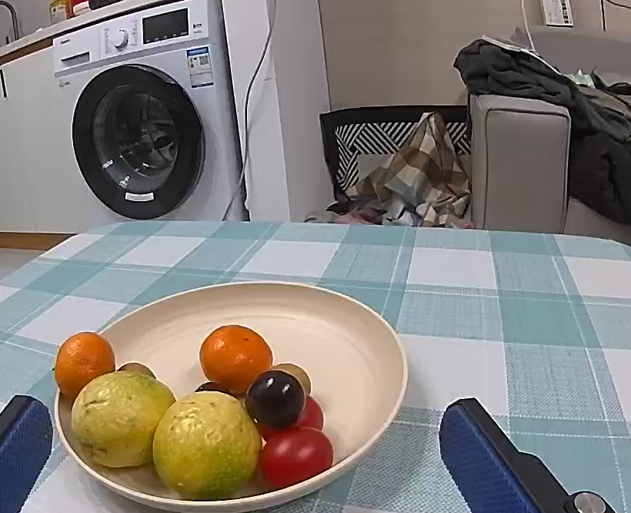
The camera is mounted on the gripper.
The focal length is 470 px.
How far is the spot at <425, 330> from me, looking through this camera? Measure in m. Reply in plain English. Answer: The spot at <425, 330> lies at roughly 0.32 meters from the camera.
Depth reading at the spot at <237, 442>? Measure in m. Reply in plain English. Answer: The depth at the spot at <237, 442> is 0.18 meters.
How distant is the spot at <315, 449> from the spot at <13, 96>? Measure in m. Reply in plain English. Answer: The real-world distance between the spot at <13, 96> and the spot at <315, 449> is approximately 1.86 meters.
Report the depth value at the spot at <225, 179>. Measure in m. Reply in plain English. Answer: The distance from the camera to the spot at <225, 179> is 1.33 meters.
If I'm looking through this camera, how far away is the spot at <284, 79>? Measure in m. Reply in plain English. Answer: The camera sees the spot at <284, 79> at a depth of 1.27 meters.
Is the spot at <13, 96> farther from the camera than the spot at <315, 449>? Answer: Yes.
Depth estimate for the spot at <116, 54>, please. Measure in m. Reply in plain English. Answer: The spot at <116, 54> sits 1.24 meters from the camera.
how far apart the spot at <237, 442> and the spot at <225, 179>
Measure in m. Reply in plain English. Answer: The spot at <237, 442> and the spot at <225, 179> are 1.21 meters apart.
